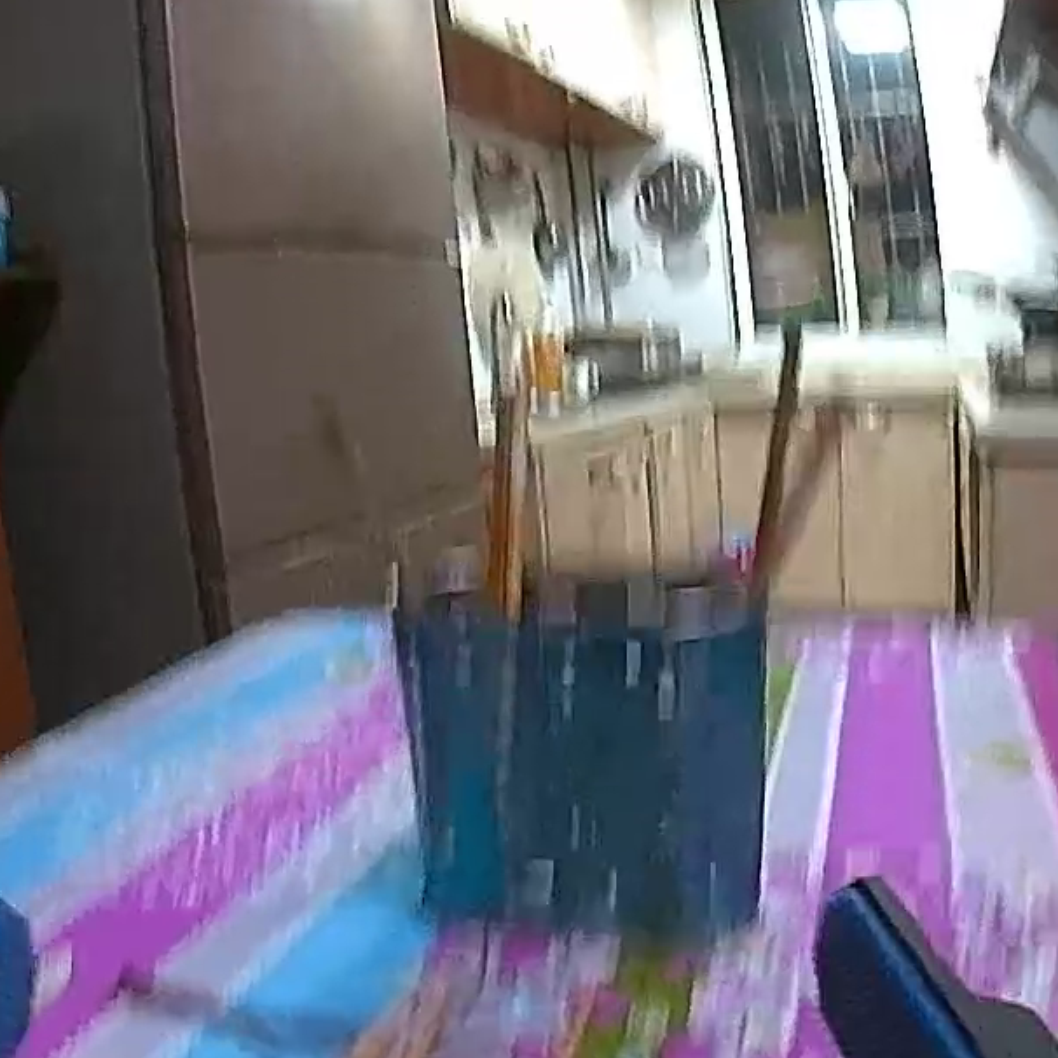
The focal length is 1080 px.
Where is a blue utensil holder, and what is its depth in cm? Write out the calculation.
Position in the image: (589, 769)
Edge pixels: (412, 761), (765, 761)
Size in pixels = 765 − 412 = 353 px
Actual size ≈ 13.8 cm
Distance = focal length × actual size / size in pixels = 1080 × 13.8 / 353 = 42.2 cm
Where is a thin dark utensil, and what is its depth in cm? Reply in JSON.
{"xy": [231, 1013], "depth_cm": 39.0}
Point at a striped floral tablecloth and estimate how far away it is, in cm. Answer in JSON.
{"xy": [1034, 795], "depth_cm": 47.5}
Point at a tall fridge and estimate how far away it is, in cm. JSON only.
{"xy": [248, 201], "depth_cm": 109.7}
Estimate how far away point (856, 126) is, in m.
3.227
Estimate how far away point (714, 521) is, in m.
3.101
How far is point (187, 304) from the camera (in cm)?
104.5
